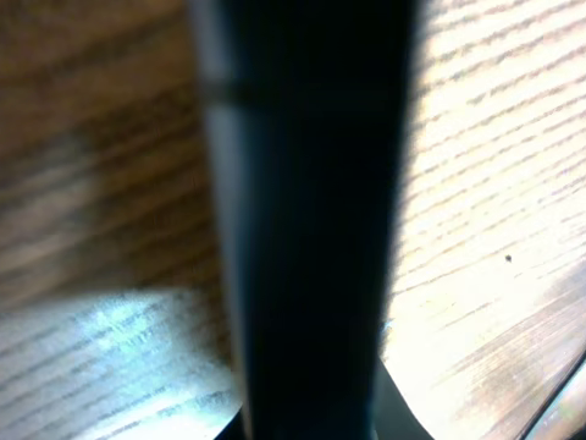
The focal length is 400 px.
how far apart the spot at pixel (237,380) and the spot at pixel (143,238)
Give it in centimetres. 5.8 centimetres
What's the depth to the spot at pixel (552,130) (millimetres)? 132 millimetres
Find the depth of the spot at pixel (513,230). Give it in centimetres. 15.1 centimetres
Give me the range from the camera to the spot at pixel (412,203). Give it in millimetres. 116 millimetres
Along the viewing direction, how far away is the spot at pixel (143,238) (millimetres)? 83 millimetres
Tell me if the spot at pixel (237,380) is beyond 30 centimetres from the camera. no
